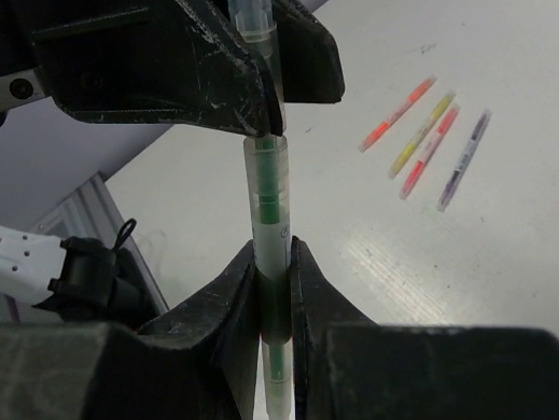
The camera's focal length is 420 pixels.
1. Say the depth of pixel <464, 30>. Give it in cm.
61.1 centimetres
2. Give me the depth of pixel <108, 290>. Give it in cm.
49.4 centimetres
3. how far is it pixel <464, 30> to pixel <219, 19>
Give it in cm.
65.0 centimetres
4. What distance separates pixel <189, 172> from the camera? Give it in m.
0.683 metres
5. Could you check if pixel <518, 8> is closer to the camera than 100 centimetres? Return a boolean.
True
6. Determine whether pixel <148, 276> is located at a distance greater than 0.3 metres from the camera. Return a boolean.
True
